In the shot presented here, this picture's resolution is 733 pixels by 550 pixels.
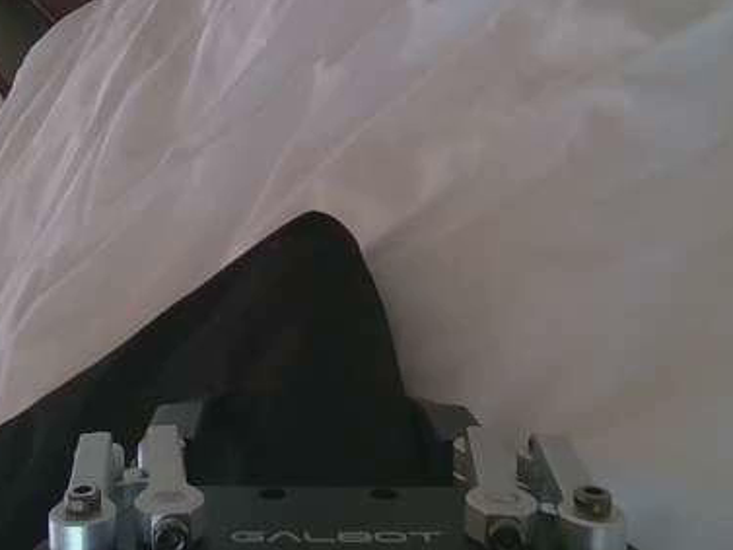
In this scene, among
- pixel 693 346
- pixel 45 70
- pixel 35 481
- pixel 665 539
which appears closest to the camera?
pixel 665 539

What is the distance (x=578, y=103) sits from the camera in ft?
0.931

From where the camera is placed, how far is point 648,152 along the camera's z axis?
0.247 m

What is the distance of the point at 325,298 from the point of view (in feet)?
0.811

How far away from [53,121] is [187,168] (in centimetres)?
47.9

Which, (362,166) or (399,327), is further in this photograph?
(362,166)

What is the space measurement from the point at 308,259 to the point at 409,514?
136mm

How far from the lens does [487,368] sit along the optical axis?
0.759ft

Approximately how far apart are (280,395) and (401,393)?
36mm

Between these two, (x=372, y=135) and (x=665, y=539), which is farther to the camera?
(x=372, y=135)

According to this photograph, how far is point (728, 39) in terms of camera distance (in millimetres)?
260

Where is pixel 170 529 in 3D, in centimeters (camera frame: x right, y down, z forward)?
(-3.2, 4.2, 12.4)

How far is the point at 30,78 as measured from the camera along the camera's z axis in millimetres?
1290

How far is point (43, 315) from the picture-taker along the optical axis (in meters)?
0.413

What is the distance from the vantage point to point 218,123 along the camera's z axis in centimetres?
48.5

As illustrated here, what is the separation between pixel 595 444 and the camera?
7.75 inches

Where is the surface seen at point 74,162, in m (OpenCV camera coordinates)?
(-0.263, -0.102, 0.662)

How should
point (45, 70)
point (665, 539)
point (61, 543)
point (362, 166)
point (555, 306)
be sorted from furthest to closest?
1. point (45, 70)
2. point (362, 166)
3. point (555, 306)
4. point (665, 539)
5. point (61, 543)

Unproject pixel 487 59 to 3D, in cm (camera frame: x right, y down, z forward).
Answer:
(5.3, -9.5, 34.1)

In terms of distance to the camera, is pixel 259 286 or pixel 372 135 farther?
pixel 372 135

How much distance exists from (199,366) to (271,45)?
327mm

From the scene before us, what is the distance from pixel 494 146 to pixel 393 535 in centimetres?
19.5

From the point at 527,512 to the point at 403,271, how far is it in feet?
0.518
